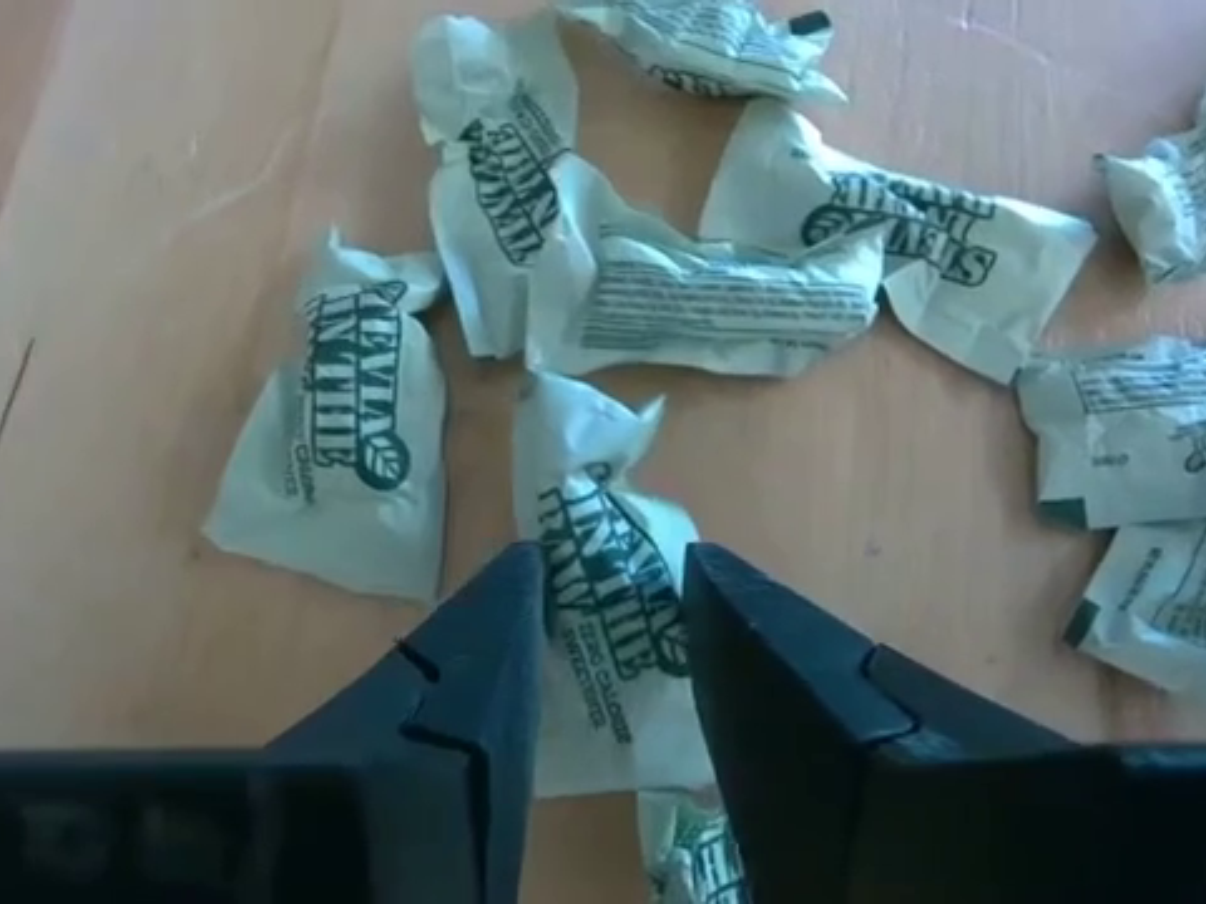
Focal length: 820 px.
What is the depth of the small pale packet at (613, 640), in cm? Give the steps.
Physical span ≈ 5.3 cm
Opposite edges: (595, 391), (624, 789)
Span in pixels = √((624 - 595)² + (789 - 391)²) = 399 px
Distance from the camera = focal length · physical span / span in pixels = 820 · 5.3 / 399 = 10.9 cm
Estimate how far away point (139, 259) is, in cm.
12.9
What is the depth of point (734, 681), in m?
0.09
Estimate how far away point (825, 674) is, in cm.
7.1
